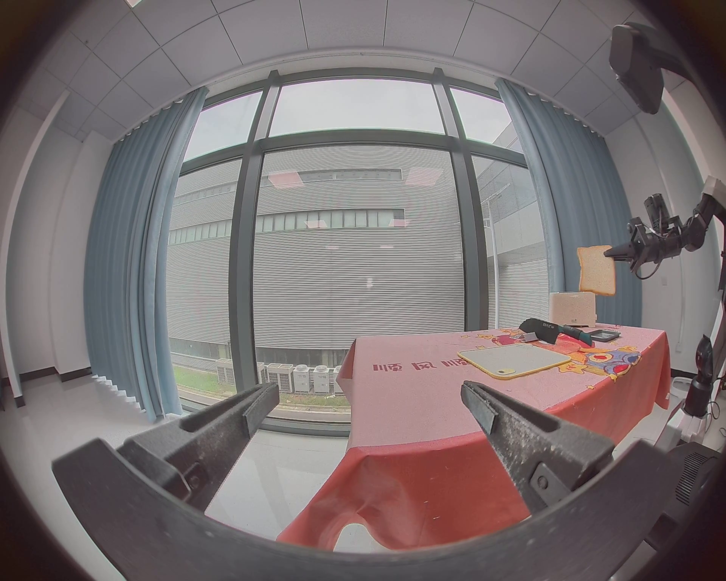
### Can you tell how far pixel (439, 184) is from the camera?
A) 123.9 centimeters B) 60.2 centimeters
A

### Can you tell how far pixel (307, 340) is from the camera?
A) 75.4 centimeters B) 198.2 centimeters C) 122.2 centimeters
C

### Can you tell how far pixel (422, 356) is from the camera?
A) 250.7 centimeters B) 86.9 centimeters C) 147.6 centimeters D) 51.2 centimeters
D

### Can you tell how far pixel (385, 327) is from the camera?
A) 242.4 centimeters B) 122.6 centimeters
B

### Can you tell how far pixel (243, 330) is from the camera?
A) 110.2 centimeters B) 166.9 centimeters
A

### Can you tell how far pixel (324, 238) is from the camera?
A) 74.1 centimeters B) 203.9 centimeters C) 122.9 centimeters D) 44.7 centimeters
C

